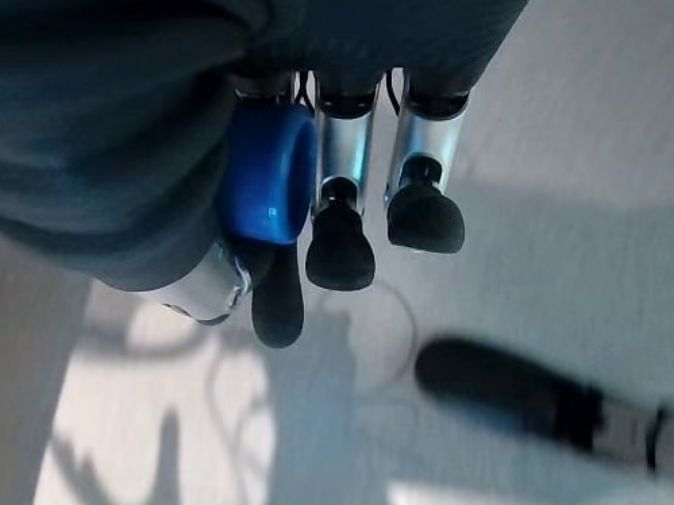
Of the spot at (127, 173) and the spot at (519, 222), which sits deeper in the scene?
the spot at (519, 222)
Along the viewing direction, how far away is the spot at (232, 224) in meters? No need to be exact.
0.10 meters
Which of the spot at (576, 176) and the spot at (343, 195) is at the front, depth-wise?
the spot at (343, 195)
